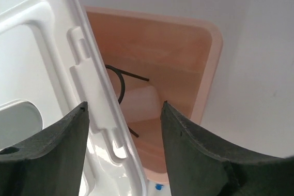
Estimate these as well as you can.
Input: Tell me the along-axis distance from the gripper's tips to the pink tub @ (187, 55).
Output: 20.2 centimeters
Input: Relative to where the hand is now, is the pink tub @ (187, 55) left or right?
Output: right
